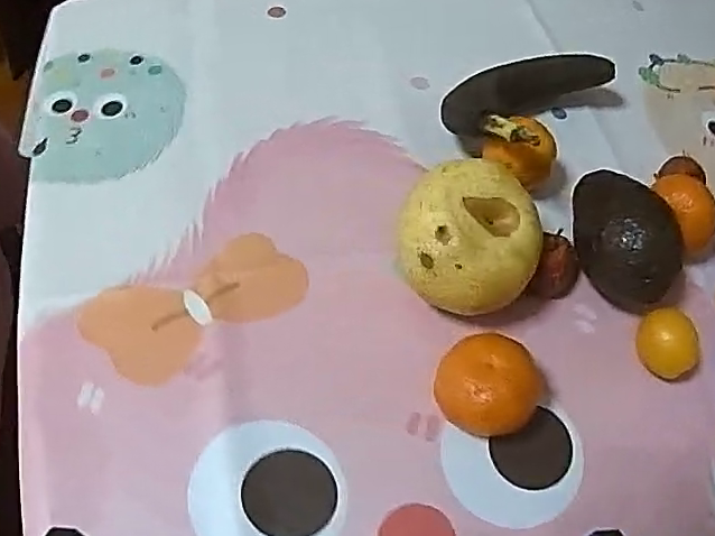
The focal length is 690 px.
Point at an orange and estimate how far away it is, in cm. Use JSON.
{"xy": [489, 388], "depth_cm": 28.4}
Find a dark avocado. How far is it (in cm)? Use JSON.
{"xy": [625, 231], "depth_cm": 30.6}
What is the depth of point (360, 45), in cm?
41.9
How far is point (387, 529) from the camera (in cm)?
29.0
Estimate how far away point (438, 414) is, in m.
0.31
